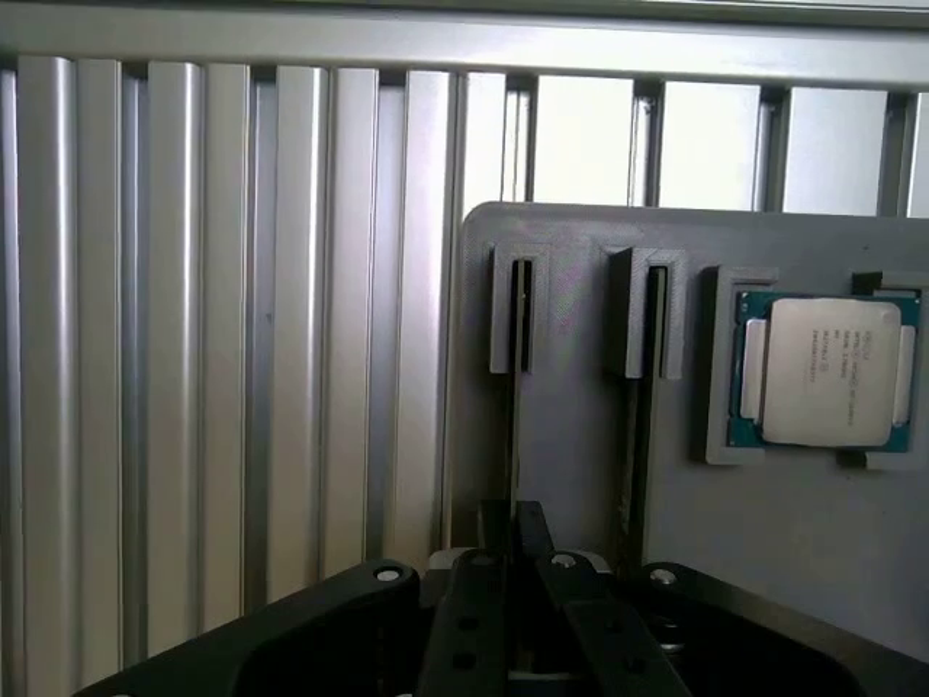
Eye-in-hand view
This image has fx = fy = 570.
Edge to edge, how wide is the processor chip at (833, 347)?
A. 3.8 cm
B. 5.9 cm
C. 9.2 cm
A
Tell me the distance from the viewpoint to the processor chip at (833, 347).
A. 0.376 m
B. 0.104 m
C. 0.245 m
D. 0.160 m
D
